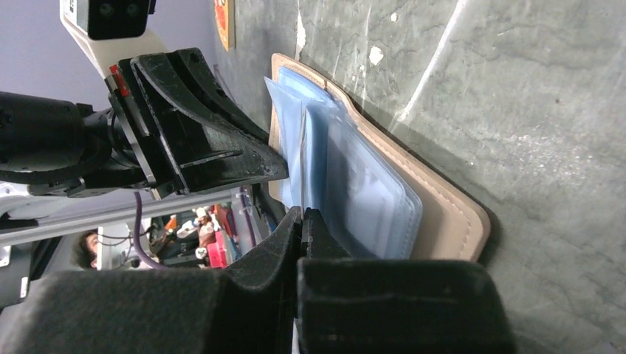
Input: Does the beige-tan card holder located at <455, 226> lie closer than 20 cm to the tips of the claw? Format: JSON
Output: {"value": true}
